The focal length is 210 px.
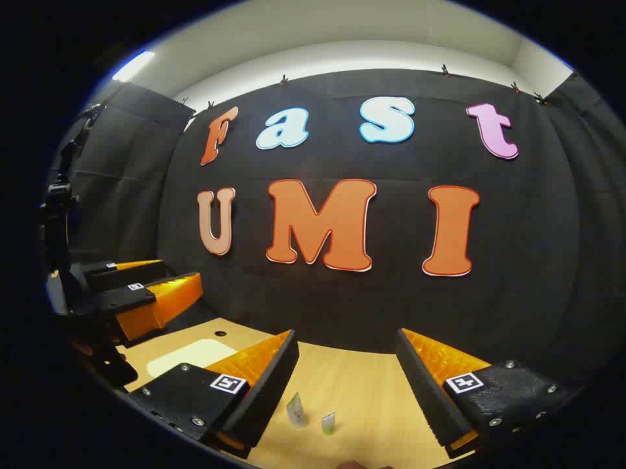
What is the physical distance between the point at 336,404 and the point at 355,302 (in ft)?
1.180

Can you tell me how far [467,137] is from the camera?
47.0 centimetres

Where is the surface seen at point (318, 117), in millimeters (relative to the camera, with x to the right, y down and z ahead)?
(5, -466, 653)

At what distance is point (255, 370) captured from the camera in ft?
0.278

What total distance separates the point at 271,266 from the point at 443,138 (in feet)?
2.367

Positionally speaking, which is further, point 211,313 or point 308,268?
point 211,313

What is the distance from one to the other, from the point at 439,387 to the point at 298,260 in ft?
2.050

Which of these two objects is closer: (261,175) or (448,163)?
(448,163)

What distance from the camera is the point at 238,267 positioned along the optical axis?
762 millimetres

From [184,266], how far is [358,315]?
2.677 ft

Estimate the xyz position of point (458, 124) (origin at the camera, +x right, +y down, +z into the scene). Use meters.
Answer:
(0.432, -0.412, 0.478)

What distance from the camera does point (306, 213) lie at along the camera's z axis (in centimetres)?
65.6

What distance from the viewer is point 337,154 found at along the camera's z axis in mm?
625

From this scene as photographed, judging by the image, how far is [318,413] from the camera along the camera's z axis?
0.358 metres

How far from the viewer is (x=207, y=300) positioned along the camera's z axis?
2.766ft

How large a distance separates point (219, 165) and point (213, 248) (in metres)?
0.390

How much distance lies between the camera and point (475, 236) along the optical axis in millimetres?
481

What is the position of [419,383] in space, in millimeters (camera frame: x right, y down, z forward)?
(52, 85, 73)

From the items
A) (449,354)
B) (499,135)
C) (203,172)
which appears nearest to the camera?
(449,354)

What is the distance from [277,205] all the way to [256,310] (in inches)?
17.31

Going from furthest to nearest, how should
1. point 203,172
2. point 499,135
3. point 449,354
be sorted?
point 203,172 > point 499,135 > point 449,354

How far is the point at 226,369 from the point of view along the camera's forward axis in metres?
0.082

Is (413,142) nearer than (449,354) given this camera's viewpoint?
No
